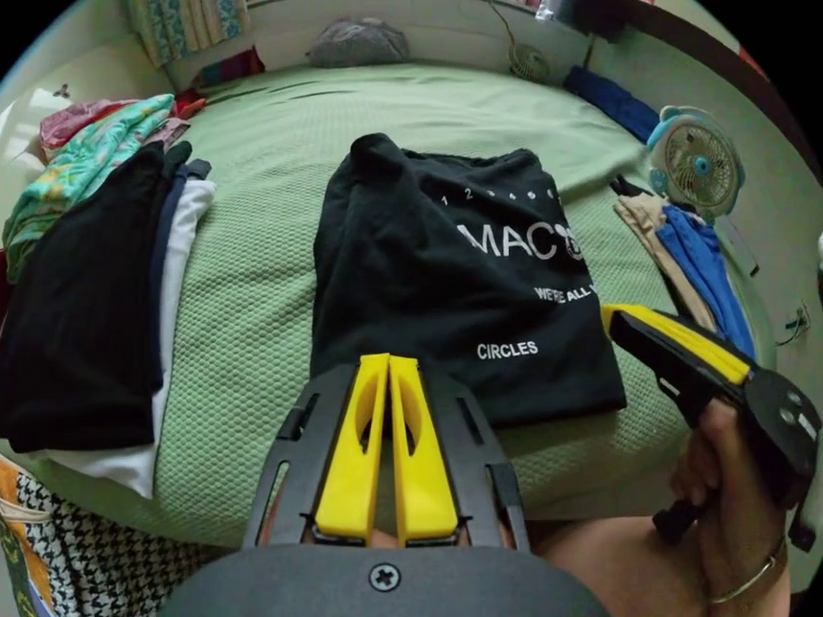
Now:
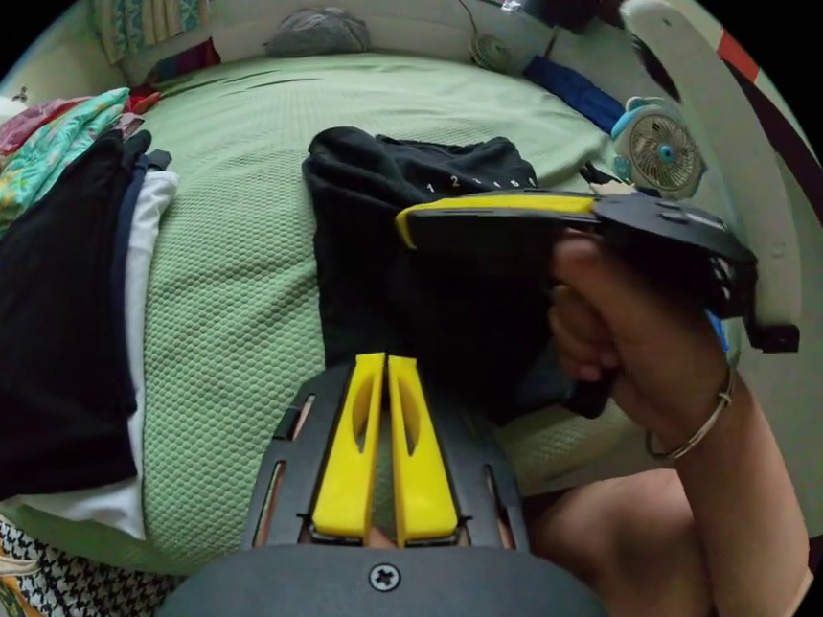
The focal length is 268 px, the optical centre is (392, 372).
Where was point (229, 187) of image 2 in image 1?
[260, 197]
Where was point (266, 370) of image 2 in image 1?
[275, 363]
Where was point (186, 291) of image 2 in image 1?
[214, 290]
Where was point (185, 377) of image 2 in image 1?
[206, 363]
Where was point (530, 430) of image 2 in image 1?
[521, 445]
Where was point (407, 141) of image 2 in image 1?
[430, 154]
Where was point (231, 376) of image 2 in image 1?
[244, 366]
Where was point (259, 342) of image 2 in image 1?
[272, 338]
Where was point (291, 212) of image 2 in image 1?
[313, 222]
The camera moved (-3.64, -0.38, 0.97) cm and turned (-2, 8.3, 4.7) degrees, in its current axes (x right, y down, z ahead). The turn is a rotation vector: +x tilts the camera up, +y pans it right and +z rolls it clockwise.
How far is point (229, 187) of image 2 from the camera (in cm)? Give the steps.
Match in image 1: (260, 197)
Lens distortion: too large to triangulate
Estimated depth ≈ 23.0 cm
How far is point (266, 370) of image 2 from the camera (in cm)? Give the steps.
Match in image 1: (275, 363)
Lens distortion: small
Corrected for the turn = (275, 363) rotated by (2, -8.3, -4.7) degrees = (224, 365)
Disparity in x = 224 - 266 = -42 px
Pixels from centre = 224 - 392 = -168 px
Depth = (focal length × move right - pixels from centre × move ahead) / disparity = (268 × (-3.64) - (-168) × 0.97) / (-42) = (-975.52 - (-162.96)) / (-42) = -812.56 / (-42) = 19.3 cm
